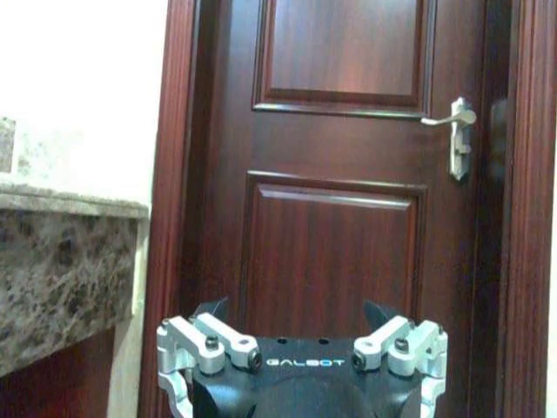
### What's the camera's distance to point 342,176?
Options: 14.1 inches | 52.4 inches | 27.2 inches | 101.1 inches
27.2 inches

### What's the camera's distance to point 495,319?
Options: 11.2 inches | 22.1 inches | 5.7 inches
22.1 inches

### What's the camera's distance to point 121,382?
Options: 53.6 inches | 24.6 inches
24.6 inches

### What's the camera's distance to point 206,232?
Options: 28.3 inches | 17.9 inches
28.3 inches

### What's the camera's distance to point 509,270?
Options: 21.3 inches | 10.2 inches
21.3 inches

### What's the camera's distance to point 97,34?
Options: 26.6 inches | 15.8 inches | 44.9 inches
26.6 inches

